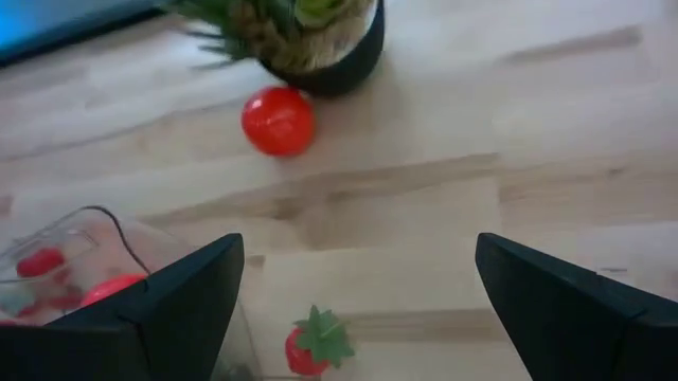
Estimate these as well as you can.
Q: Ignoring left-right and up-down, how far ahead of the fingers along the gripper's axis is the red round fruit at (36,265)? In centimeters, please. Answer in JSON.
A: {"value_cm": 17.0}
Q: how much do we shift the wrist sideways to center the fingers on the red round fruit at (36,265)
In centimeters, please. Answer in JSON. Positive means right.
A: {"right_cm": -28.5}
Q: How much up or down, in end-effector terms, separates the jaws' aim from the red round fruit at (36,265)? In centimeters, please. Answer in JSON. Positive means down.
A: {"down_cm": 11.7}
